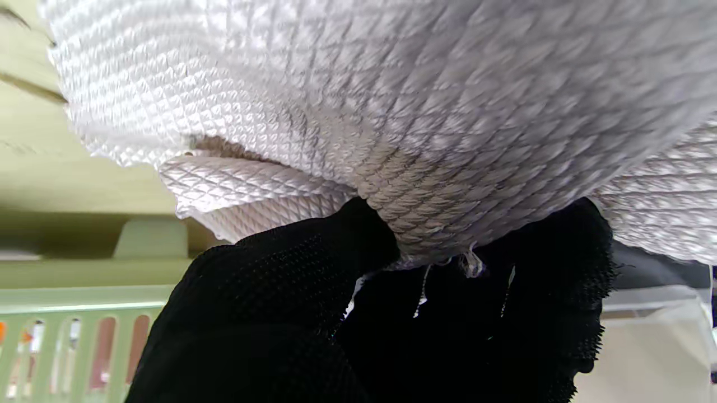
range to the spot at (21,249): 319 mm
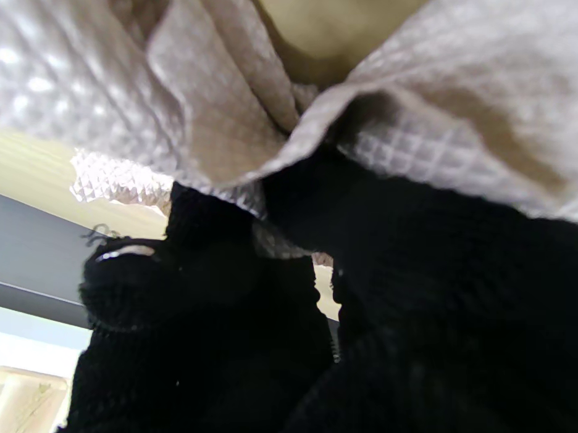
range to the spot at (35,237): 411 mm
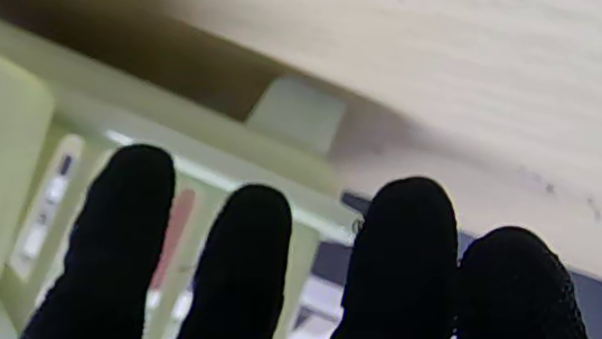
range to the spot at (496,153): 325 mm
